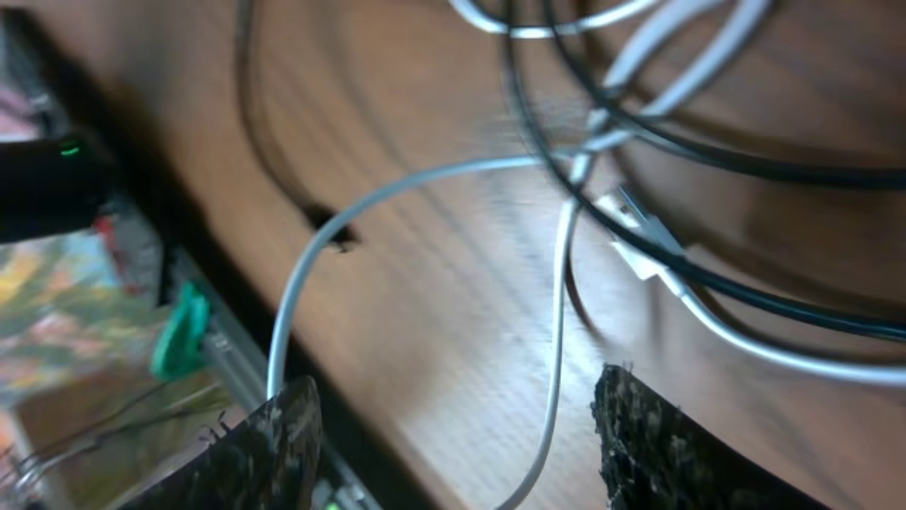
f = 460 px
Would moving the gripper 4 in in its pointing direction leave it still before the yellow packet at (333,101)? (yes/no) I can't tell, because I don't see any yellow packet.
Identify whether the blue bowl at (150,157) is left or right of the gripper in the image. The camera can't see the blue bowl from here.
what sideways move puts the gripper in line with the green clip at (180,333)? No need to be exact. Roughly 7 in left for the green clip at (180,333).
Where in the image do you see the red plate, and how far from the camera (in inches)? I'd need a view that shows the red plate, and this one doesn't.
